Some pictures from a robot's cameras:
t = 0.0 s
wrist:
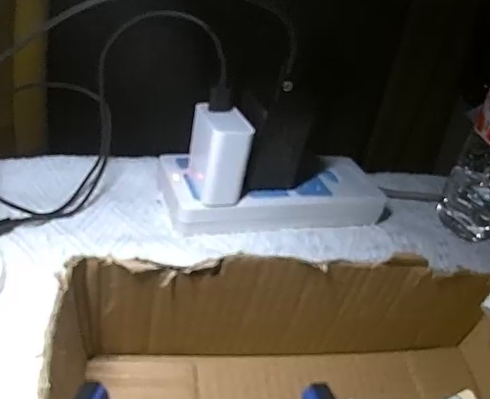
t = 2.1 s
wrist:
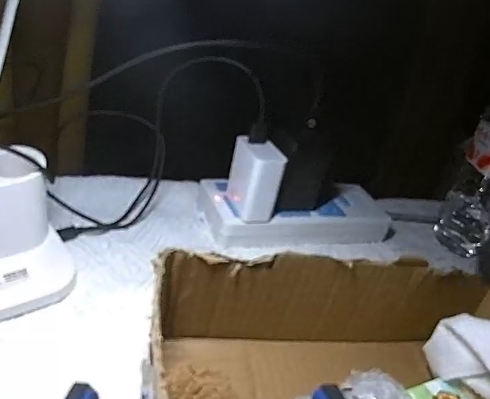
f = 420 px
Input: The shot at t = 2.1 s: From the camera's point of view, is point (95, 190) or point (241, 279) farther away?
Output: Point (95, 190) is farther.
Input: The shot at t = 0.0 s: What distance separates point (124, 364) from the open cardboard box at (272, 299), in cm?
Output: 8.1 cm or so.
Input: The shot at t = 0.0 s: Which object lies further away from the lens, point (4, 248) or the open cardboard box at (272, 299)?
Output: It's point (4, 248).
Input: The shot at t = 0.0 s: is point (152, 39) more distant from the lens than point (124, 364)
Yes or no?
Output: Yes.
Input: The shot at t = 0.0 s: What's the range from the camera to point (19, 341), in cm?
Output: Its depth is about 18.7 cm.
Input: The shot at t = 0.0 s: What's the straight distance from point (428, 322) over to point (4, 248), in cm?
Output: They're about 28.0 cm apart.
